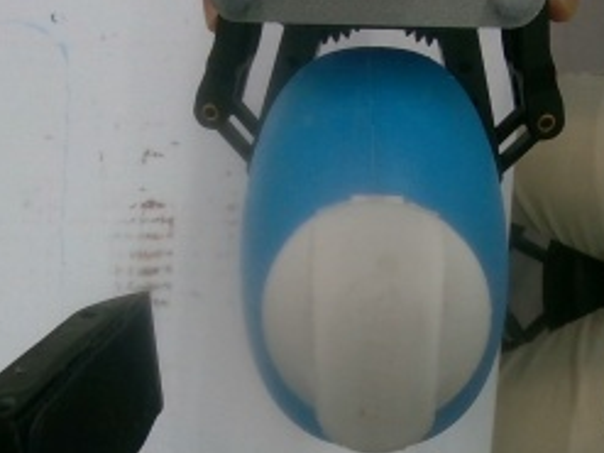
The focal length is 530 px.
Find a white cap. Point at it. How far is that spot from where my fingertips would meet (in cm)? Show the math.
Where the fingertips would meet: at (377, 317), depth ≈ 11.4 cm
White cap: at (377, 344), depth ≈ 7.9 cm
Ahead = object depth - fingertip depth = 7.9 - 11.4 = -3.5 cm
Right of the fingertips ≈ -0.3 cm
Down from the fingertips ≈ 0.2 cm
Total distance = √(ahead² + right² + down²) = √((-3.5)² + (-0.3)² + 0.2²) = 3.5 cm
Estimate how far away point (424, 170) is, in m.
0.094
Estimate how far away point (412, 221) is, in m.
0.081
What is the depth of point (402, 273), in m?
0.078
